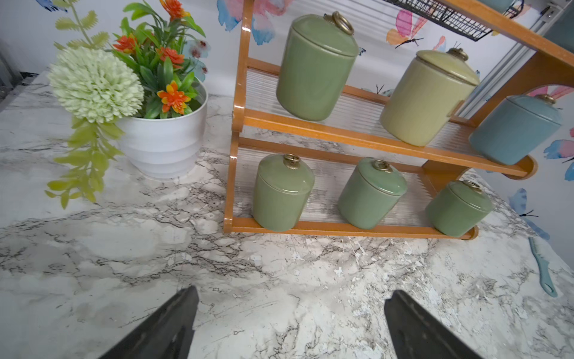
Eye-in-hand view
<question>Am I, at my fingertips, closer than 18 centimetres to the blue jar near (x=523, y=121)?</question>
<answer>No</answer>
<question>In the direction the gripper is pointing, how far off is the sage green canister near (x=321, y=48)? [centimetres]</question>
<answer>Estimated 15 centimetres.</answer>
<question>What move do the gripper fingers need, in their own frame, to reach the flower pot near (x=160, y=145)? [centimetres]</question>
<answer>About 16 centimetres to the left, 1 centimetre up and 18 centimetres forward.</answer>
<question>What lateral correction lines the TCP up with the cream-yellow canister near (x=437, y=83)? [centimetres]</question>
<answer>About 17 centimetres to the right.</answer>
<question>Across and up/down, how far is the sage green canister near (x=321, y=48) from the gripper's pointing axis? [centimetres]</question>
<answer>To center the sage green canister near (x=321, y=48) on the tool axis, the gripper moves 3 centimetres to the right and 11 centimetres up.</answer>
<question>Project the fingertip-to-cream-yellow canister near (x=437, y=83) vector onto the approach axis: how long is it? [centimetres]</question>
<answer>Around 19 centimetres to go.</answer>
